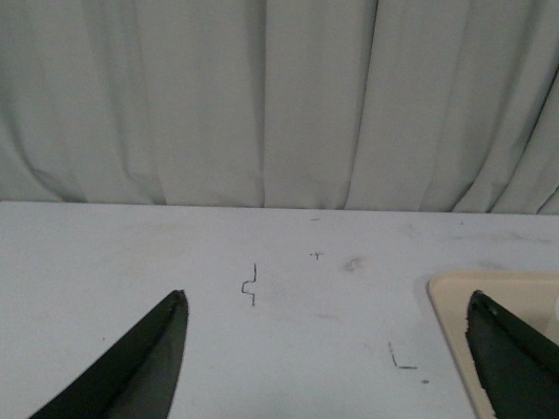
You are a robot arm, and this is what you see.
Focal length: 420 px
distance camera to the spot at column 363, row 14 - 44.8cm.
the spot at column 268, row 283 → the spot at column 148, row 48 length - 29.9cm.
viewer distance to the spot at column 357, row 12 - 44.3cm.
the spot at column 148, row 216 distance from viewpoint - 59.8cm.
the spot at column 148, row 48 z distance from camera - 47.0cm.
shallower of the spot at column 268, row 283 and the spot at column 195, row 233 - The spot at column 268, row 283.
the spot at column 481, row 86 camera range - 50.1cm.
